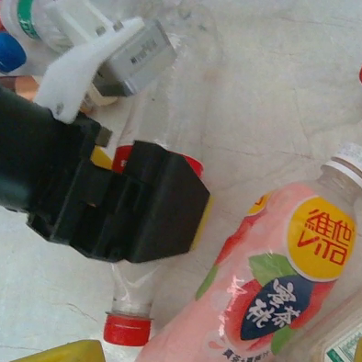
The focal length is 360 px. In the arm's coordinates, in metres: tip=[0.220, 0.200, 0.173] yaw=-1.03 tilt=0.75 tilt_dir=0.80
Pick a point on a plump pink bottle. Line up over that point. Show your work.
Plump pink bottle: at (273, 304)
Where the gripper would land: (276, 335)
Gap right in the image ≈ 0.001 m
Gap up in the image ≈ 0.017 m
Image right, in the arm's axes = (cos(yaw), sin(yaw)) = (cos(-1.03), sin(-1.03)) = (0.515, -0.857)
Image up, in the arm's axes = (-sin(yaw), cos(yaw)) = (0.857, 0.515)
Move = gap right * image right + gap up * image up = 0.001 * (0.515, -0.857) + 0.017 * (0.857, 0.515) = (0.015, 0.008) m
New position = tip + move = (0.220, 0.200) + (0.015, 0.008) = (0.235, 0.208) m
Length of the move = sqrt(0.015^2 + 0.008^2) = 0.017 m
Lined up before the move (within 0.02 m)? 0.017 < 0.02, so yes
